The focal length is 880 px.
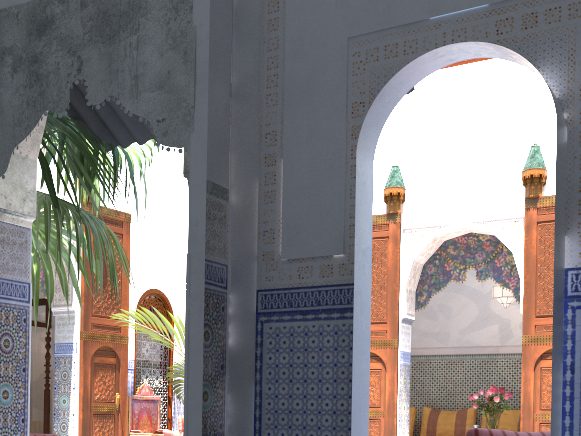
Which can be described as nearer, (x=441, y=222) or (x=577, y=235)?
(x=577, y=235)

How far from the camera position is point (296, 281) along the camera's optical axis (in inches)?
131

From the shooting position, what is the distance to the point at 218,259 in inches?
135

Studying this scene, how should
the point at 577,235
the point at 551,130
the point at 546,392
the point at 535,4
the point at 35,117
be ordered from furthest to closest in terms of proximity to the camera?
the point at 551,130
the point at 546,392
the point at 35,117
the point at 535,4
the point at 577,235

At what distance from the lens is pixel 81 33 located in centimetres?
368

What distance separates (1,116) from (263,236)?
4.26 ft

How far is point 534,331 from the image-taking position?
24.2ft

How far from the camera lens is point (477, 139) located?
803 centimetres

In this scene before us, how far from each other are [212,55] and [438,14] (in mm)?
843

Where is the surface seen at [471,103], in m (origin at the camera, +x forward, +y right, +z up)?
(8.13, 1.54, 0.94)

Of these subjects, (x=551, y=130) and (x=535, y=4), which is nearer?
(x=535, y=4)

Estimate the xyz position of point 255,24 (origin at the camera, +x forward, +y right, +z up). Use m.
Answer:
(3.65, -0.14, 0.73)

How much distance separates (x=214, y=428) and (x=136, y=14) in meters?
1.60

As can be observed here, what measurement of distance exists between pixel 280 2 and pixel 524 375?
472 centimetres

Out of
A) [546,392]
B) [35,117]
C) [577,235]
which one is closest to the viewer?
[577,235]

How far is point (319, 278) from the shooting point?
10.8 feet

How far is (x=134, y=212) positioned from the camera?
8441 millimetres

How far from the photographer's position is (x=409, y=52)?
3290 millimetres

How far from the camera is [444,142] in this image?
8173 mm

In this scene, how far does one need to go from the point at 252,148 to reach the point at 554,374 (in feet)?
4.82

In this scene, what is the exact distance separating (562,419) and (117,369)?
221 inches

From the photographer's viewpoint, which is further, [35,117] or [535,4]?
[35,117]

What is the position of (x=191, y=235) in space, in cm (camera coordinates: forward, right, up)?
(324, -36, -6)
